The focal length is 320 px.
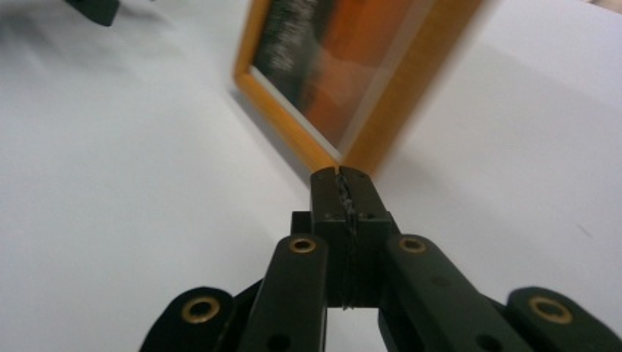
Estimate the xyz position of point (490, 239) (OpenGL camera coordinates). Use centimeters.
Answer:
(8.9, -3.2, -15.7)

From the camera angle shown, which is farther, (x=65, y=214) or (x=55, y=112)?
(x=55, y=112)

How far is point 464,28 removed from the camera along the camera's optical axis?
114 mm

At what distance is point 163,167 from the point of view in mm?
181

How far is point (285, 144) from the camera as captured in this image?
193mm

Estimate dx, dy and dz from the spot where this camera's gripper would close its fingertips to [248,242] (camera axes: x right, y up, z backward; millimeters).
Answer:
(-39, -26, -42)

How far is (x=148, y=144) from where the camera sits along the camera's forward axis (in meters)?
0.192

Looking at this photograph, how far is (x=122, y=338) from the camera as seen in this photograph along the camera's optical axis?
12.8 centimetres

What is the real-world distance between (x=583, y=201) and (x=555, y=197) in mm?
14

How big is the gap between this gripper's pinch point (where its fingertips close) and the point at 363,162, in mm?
42

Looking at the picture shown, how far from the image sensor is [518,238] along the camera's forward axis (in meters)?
0.157

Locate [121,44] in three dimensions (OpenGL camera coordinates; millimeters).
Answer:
(-153, 106, -256)

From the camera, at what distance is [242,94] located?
0.221 metres

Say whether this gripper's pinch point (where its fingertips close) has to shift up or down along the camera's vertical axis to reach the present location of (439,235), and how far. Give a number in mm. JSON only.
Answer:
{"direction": "down", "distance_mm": 23}

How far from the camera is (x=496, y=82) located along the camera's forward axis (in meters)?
0.233

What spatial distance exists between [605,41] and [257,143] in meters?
0.309

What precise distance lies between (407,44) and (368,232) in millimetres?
84

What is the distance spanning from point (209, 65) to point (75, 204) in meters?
0.134

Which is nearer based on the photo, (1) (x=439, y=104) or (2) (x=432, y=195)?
(2) (x=432, y=195)

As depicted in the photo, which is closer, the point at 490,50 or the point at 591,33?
the point at 490,50

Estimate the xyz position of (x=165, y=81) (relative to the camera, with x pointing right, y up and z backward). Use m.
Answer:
(-0.105, 0.068, -0.228)

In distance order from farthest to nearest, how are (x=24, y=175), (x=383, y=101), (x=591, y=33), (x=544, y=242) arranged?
(x=591, y=33) > (x=24, y=175) > (x=544, y=242) > (x=383, y=101)

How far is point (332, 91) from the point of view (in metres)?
0.158

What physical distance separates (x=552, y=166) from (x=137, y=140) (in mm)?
248

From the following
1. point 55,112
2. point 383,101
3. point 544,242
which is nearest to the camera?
point 383,101

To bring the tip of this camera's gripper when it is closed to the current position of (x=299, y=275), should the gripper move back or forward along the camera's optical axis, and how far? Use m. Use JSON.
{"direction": "back", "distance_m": 0.052}

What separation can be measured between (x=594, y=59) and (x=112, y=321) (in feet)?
1.206
